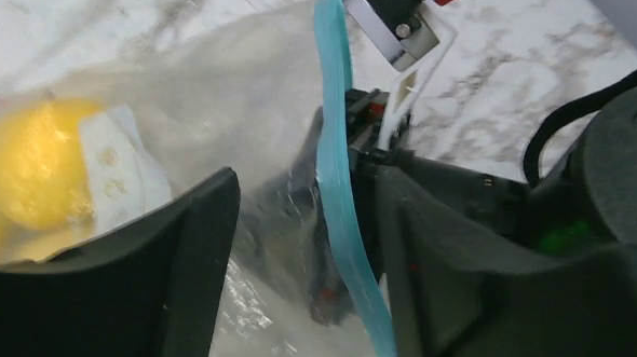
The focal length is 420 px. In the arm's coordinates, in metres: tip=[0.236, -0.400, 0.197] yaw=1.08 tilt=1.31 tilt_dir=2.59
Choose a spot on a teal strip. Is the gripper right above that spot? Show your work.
Teal strip: at (339, 182)
Where the gripper would land: (265, 248)
Gap right in the picture ~ 0.013 m
Gap up in the picture ~ 0.000 m
Picture right, in the arm's axes = (cos(yaw), sin(yaw)) = (cos(1.08), sin(1.08)) = (0.471, 0.882)
Picture up, in the arm's axes = (-sin(yaw), cos(yaw)) = (-0.882, 0.471)
Move = gap right * picture right + gap up * picture up = 0.013 * (0.471, 0.882) + 0.000 * (-0.882, 0.471) = (0.006, 0.011) m
Target = tip + move = (0.236, -0.400) + (0.006, 0.011) = (0.242, -0.389) m
Distance to move = sqrt(0.006**2 + 0.011**2) = 0.013 m
Lined up (within 0.02 m)? 0.013 < 0.02, so yes
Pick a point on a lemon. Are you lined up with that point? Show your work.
Lemon: at (32, 162)
Where the gripper would land: (265, 248)
Gap right in the picture ~ -0.136 m
Gap up in the picture ~ 0.033 m
Picture right, in the arm's axes = (cos(yaw), sin(yaw)) = (cos(1.08), sin(1.08)) = (0.471, 0.882)
Picture up, in the arm's axes = (-sin(yaw), cos(yaw)) = (-0.882, 0.471)
Move = gap right * picture right + gap up * picture up = -0.136 * (0.471, 0.882) + 0.033 * (-0.882, 0.471) = (-0.093, -0.104) m
Target = tip + move = (0.236, -0.400) + (-0.093, -0.104) = (0.143, -0.504) m
Distance to move = sqrt((-0.093)**2 + (-0.104)**2) = 0.140 m
Lined up (within 0.02 m)? 0.140 >= 0.02, so no
